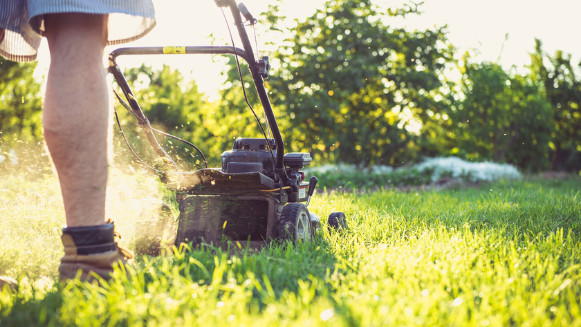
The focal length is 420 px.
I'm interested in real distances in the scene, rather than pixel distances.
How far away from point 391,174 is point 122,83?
19.5 feet

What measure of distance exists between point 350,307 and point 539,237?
1.44 meters

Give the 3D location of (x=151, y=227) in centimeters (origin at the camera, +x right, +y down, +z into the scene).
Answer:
(-72, 33, 217)

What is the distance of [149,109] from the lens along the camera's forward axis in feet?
83.4

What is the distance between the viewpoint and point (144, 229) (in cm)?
213

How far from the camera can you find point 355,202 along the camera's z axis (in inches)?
143

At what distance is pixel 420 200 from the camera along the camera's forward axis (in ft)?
12.5

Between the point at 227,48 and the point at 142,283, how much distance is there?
46.0 inches

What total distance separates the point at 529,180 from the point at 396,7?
425 centimetres

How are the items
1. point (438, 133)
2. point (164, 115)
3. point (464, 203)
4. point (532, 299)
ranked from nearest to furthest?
point (532, 299) → point (464, 203) → point (438, 133) → point (164, 115)

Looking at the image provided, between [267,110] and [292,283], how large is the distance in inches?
35.1

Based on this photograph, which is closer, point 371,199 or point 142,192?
point 142,192

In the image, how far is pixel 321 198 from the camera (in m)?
4.05

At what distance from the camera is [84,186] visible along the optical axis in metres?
1.31

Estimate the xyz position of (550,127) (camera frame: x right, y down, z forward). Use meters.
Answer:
(6.62, -0.91, 10.62)

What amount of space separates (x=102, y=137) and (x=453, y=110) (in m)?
8.96

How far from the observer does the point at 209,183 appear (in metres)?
2.06

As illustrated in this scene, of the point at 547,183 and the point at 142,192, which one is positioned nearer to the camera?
the point at 142,192

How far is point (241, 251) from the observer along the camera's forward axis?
1.90m

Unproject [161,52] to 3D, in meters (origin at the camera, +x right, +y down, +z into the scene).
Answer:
(-0.63, -0.54, 2.04)

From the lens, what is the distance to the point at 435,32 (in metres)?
8.38

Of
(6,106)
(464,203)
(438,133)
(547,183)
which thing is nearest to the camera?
(464,203)
